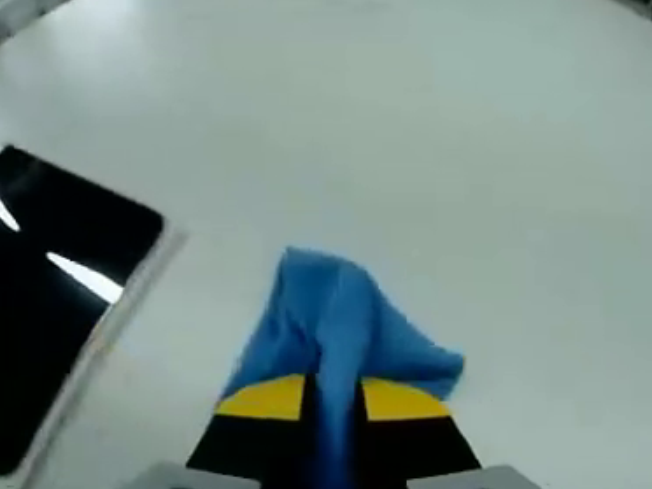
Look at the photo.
the spot at pixel (239, 191) depth estimate ... 7.1 inches
deeper object, the spot at pixel (100, 39) vs the spot at pixel (58, 298) ... the spot at pixel (100, 39)
est. distance the spot at pixel (74, 109) to the spot at pixel (100, 39) ... 6.6 inches
range to the spot at pixel (48, 93) ... 10.3 inches
the spot at pixel (70, 32) distance from viewpoint ... 14.4 inches
the spot at pixel (496, 393) z distance from camera ... 4.9 inches
range to the spot at pixel (74, 109) ... 9.4 inches
true distance the spot at pixel (58, 298) to the spot at pixel (239, 191) ... 4.1 inches
